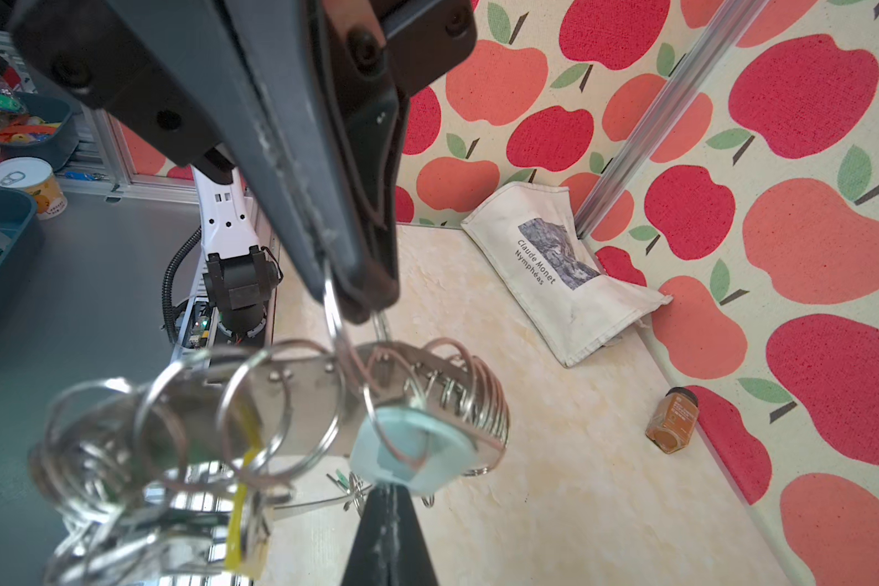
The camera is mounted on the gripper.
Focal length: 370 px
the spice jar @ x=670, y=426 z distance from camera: 57.4 centimetres
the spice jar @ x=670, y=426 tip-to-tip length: 11.0 centimetres
